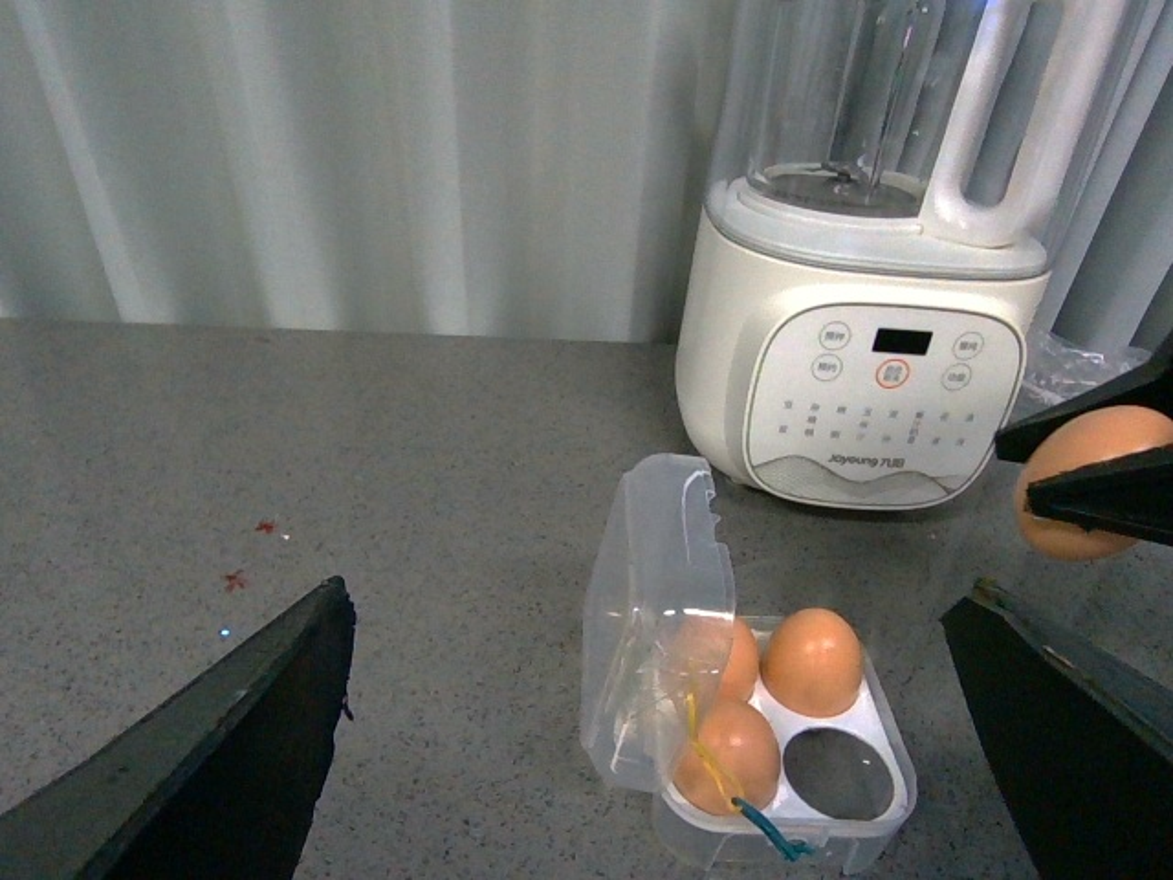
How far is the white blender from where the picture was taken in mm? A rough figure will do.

470 millimetres

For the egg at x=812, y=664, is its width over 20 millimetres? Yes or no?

Yes

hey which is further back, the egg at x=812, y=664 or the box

The egg

